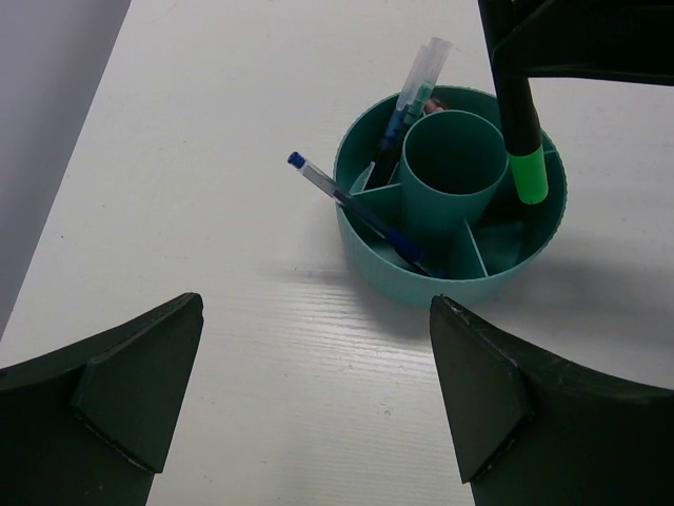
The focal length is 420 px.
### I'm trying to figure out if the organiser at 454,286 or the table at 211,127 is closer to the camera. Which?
The organiser.

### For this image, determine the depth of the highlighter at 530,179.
205 millimeters.

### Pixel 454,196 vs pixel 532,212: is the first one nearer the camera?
Yes.

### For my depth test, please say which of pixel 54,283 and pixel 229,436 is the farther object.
Pixel 54,283.

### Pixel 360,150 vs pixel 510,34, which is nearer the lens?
Pixel 510,34.

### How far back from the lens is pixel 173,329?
124 millimeters.

